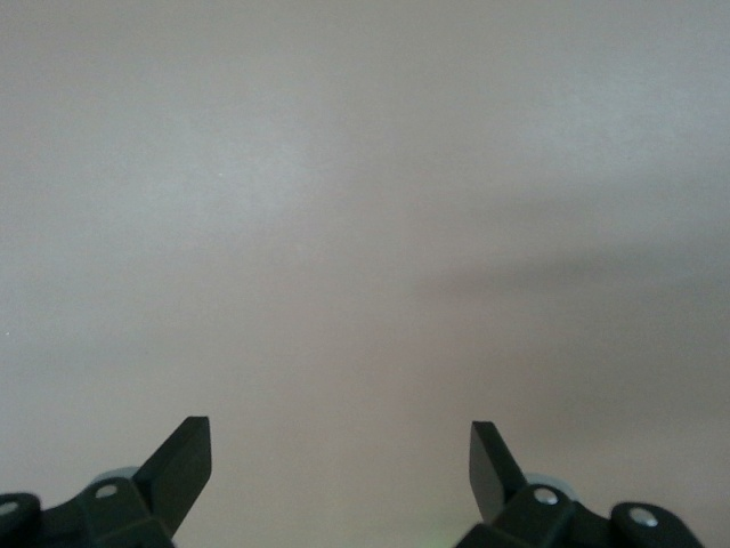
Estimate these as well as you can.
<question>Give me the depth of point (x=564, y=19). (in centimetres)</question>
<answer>Around 51.5 centimetres</answer>
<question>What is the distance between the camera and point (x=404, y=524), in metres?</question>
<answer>Around 0.653 metres</answer>
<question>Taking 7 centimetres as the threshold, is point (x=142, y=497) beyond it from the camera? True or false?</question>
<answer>True</answer>
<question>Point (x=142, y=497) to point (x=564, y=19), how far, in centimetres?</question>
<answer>Around 61.4 centimetres</answer>
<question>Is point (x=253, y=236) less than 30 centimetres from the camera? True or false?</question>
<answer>False</answer>
